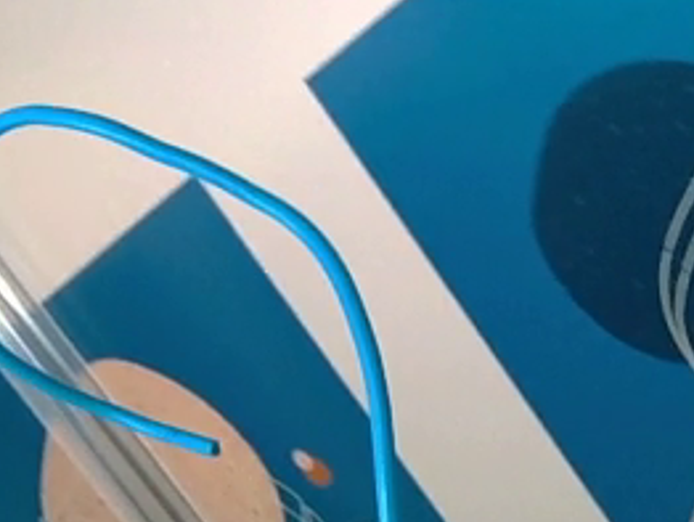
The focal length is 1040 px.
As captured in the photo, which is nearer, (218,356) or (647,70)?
(647,70)

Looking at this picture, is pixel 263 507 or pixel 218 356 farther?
pixel 263 507

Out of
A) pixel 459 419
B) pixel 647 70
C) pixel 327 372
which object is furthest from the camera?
pixel 327 372

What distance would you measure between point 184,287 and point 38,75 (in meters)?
0.176

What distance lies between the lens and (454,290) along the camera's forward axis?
23.79 inches

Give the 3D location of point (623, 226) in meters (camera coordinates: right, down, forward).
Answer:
(0.140, -0.017, 0.522)

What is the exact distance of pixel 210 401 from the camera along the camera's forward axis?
2.620ft

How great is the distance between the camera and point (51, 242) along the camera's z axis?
2.708 feet

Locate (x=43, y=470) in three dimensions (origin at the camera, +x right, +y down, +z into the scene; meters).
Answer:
(-0.245, 0.170, 0.844)

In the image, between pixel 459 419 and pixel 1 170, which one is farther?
pixel 1 170

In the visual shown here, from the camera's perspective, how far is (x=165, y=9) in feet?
2.078

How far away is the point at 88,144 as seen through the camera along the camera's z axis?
2.443ft

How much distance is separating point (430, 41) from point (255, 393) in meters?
0.328

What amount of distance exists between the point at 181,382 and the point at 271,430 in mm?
86

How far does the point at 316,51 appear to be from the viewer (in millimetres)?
582

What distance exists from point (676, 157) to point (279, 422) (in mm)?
380

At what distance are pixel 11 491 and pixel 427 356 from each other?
15.08 inches

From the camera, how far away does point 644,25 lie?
1.542 ft

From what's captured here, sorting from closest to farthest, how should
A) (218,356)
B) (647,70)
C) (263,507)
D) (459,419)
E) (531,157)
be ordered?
(647,70) < (531,157) < (459,419) < (218,356) < (263,507)

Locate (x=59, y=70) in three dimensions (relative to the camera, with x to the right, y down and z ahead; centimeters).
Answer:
(-19.2, -12.7, 71.2)

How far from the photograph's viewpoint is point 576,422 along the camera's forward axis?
23.53 inches

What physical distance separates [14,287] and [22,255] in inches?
1.30

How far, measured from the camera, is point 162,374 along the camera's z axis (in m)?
0.818
